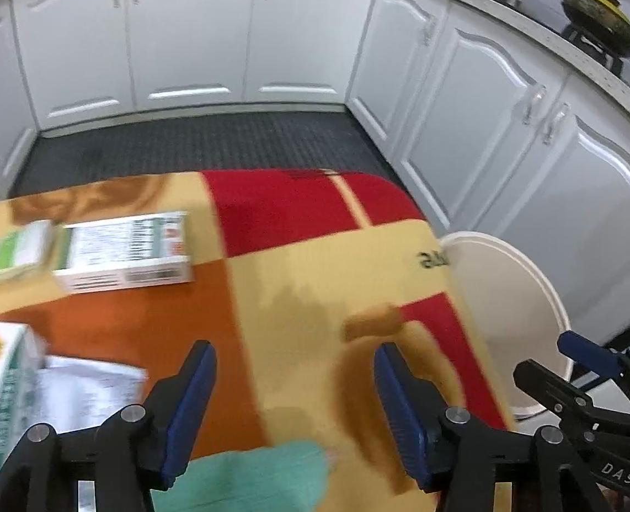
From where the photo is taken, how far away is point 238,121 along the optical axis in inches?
51.72

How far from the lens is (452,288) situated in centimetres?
29.6

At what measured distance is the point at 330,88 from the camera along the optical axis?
1.389 metres

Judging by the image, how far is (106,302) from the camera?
21.9 centimetres

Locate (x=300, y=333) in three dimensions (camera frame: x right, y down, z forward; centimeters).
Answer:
(-1.0, 5.6, 24.0)

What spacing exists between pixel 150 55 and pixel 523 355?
1.426 m

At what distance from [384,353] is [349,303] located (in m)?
0.154

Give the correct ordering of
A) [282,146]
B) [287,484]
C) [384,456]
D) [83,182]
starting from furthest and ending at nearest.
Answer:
[282,146]
[83,182]
[384,456]
[287,484]

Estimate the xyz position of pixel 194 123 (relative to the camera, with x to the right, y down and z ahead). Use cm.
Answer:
(-48.5, -54.6, 125.6)

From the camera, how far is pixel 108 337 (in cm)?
20.4

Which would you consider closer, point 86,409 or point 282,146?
point 86,409

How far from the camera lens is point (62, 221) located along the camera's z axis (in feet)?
0.828

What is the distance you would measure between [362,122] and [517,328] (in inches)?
44.28

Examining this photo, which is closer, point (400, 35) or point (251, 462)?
point (251, 462)

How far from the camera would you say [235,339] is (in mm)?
226

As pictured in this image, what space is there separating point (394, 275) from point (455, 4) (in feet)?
2.992

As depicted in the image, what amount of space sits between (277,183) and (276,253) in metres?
0.089

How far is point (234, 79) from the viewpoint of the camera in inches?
48.22

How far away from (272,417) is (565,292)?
704mm

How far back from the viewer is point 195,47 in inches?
41.38

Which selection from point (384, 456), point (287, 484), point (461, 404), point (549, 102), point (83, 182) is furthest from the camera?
point (83, 182)

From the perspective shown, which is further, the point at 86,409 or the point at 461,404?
the point at 461,404

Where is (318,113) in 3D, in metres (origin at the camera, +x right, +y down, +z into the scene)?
(0.022, -0.649, 1.460)
